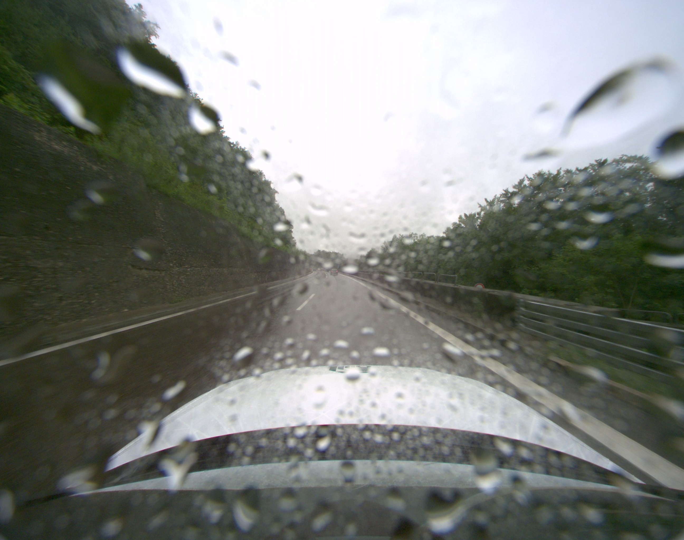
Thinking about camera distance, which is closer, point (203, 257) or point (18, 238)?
point (18, 238)

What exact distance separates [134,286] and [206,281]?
4934 mm

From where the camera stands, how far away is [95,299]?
7525mm

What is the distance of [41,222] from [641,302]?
31.5 m

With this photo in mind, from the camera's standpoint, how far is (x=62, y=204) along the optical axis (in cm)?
743

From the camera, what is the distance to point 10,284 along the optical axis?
18.8 feet

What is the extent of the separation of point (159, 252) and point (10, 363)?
23.7 feet

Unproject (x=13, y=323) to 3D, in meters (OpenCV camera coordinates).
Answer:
(-7.32, 1.19, 5.62)

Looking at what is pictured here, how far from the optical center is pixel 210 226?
16376mm

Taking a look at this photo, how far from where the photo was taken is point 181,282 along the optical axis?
1180cm

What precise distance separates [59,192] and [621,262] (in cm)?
2604

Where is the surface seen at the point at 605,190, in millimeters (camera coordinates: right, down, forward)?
(20584, -6130, 20344)

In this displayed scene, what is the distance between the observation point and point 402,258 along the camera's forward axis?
5797cm

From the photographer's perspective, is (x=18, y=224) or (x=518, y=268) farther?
(x=518, y=268)

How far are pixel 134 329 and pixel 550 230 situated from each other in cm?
2958

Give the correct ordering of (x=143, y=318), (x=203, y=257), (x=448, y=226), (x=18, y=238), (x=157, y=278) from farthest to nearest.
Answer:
(x=448, y=226), (x=203, y=257), (x=157, y=278), (x=143, y=318), (x=18, y=238)

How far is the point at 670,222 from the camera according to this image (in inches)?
915

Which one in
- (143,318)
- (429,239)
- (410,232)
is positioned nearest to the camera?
(143,318)

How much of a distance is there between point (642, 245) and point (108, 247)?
84.7ft

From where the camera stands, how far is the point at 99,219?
8.44 m

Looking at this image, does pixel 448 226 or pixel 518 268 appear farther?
pixel 448 226

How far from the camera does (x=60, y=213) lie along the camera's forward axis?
7.21m

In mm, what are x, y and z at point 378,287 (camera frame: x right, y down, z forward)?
(2391, 1443, 19509)
